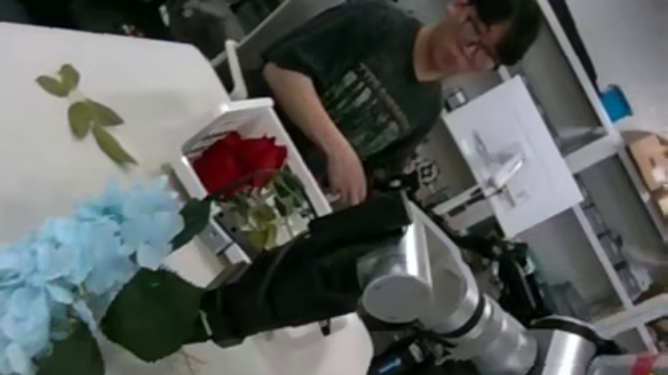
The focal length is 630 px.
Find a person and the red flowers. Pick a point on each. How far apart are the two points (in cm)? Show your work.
Person: pixel (380, 77), depth ≈ 150.0 cm
Red flowers: pixel (244, 161), depth ≈ 94.4 cm
Offset across the image ≈ 41.2 cm
Depth offset = 150.0 - 94.4 = 55.6 cm
Distance = √(offset across the image² + depth offset²) = √(41.2² + 55.6²) = 69.2 cm
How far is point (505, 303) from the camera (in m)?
1.44
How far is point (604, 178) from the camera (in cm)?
530.1
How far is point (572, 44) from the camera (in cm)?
522.3
